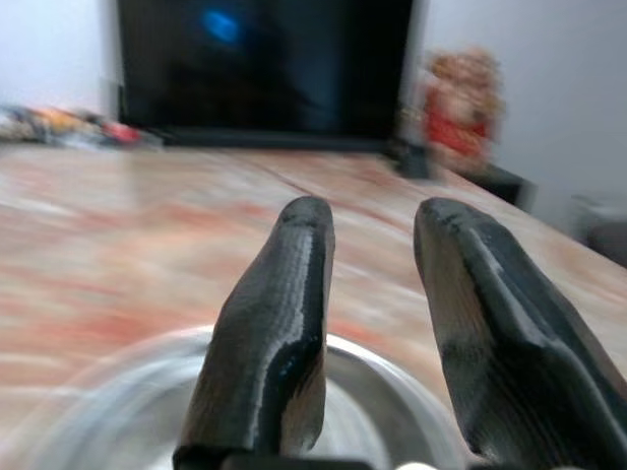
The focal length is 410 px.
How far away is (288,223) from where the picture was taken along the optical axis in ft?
0.258

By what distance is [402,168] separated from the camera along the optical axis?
29.68 inches

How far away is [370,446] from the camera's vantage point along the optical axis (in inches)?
6.48

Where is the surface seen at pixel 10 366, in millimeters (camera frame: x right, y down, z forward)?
(-175, 76, 238)

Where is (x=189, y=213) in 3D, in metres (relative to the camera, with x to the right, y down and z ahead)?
(-0.147, -0.025, 0.489)

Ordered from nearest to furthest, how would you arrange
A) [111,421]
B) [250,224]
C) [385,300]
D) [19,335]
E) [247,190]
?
[111,421] → [19,335] → [385,300] → [250,224] → [247,190]

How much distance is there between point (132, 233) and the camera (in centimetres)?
42.4

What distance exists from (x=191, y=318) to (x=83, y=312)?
0.253ft

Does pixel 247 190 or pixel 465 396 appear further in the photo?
pixel 247 190

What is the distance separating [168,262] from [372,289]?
0.600ft

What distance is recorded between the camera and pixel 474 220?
0.079 metres

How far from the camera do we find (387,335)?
28.6 centimetres

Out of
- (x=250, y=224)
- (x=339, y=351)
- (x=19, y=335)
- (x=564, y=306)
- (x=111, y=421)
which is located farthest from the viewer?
(x=250, y=224)

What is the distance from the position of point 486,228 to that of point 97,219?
46.8 cm

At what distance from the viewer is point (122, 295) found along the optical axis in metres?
0.316

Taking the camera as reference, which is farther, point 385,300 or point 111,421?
point 385,300

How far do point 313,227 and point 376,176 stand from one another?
681mm

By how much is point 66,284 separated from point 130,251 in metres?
0.071

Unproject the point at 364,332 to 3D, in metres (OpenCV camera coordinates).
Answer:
(0.035, 0.068, 0.289)

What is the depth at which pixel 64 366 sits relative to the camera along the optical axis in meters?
0.240

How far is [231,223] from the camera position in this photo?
46.6 centimetres

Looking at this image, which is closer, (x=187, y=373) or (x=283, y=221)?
(x=283, y=221)
